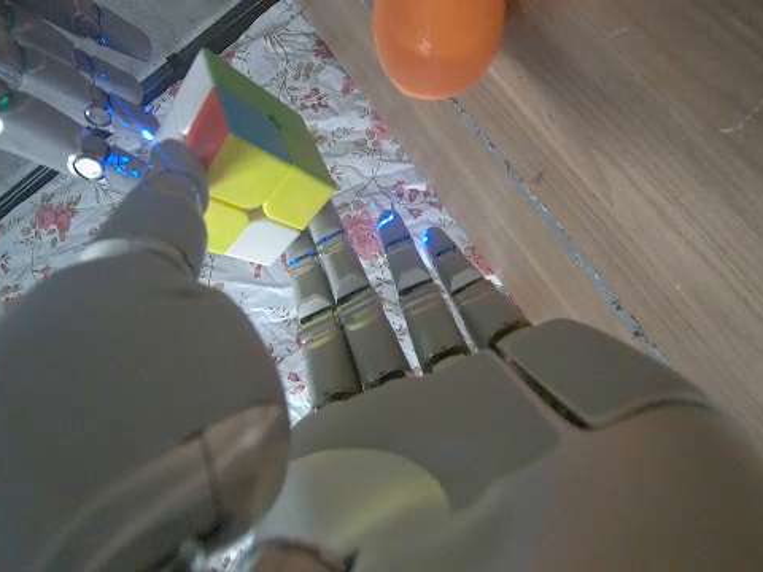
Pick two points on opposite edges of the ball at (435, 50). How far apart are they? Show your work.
Physical span ≈ 6.5 cm
Edges: (377, 50), (496, 50)
Span in pixels = 496 − 377 = 119 px
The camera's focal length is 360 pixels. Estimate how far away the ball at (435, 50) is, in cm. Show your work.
Distance from the camera = focal length × physical span ÷ span in pixels = 360 × 6.5 ÷ 119 = 19.7 cm
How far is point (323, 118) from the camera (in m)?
0.656
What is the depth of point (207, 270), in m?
0.640
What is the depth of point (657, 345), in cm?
26.8
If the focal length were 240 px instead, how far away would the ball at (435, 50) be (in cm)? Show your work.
Distance from the camera = focal length × physical span ÷ span in pixels = 240 × 6.5 ÷ 119 = 13.1 cm
